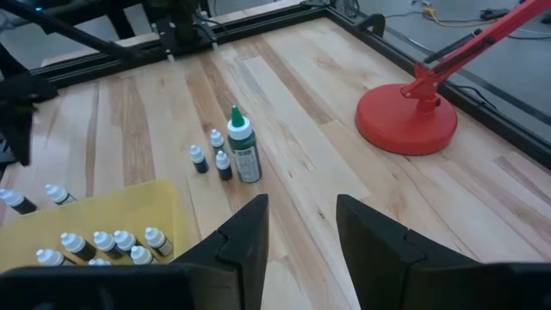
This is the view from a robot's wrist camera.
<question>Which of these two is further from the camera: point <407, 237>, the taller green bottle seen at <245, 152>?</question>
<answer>The taller green bottle seen at <245, 152>.</answer>
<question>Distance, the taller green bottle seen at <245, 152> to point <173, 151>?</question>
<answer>16.1 cm.</answer>
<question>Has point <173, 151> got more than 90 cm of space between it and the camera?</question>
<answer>No.</answer>
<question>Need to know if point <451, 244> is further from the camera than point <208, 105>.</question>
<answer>No.</answer>
